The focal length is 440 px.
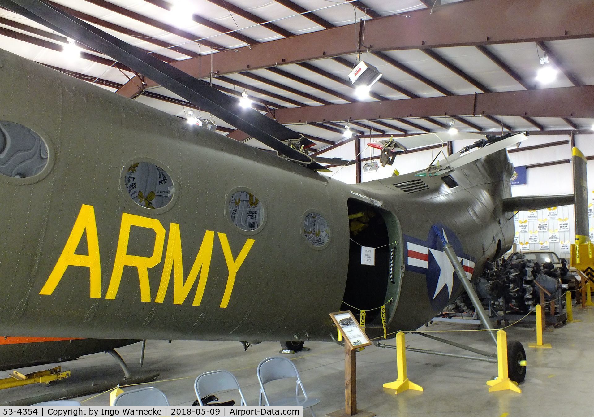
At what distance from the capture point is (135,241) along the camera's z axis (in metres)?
3.43

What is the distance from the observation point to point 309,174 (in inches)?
214

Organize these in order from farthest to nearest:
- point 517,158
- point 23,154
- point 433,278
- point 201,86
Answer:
1. point 517,158
2. point 433,278
3. point 201,86
4. point 23,154

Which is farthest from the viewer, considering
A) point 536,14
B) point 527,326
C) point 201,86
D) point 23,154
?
point 527,326

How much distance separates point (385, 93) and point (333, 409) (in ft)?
46.1

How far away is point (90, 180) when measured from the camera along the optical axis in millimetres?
3217

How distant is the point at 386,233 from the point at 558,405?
3398 millimetres

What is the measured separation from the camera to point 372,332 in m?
6.29

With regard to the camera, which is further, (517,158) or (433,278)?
(517,158)

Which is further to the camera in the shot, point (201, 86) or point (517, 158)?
point (517, 158)

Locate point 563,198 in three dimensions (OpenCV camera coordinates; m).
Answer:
(7.07, -0.26, 11.62)

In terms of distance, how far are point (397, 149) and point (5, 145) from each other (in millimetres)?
6797

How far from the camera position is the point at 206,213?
3971 mm

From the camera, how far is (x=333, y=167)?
3011cm

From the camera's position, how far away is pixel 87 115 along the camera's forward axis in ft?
10.9

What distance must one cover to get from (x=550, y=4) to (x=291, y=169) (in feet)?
23.9

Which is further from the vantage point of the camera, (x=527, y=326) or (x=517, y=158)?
(x=517, y=158)

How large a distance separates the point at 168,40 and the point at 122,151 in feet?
37.5

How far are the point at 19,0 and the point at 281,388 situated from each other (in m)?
6.13

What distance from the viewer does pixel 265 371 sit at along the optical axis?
532cm

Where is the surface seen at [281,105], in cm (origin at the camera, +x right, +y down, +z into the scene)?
(-70, -481, 2039)

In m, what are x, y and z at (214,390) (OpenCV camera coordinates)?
(-0.91, 2.00, 4.81)

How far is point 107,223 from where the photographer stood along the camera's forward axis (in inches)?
129
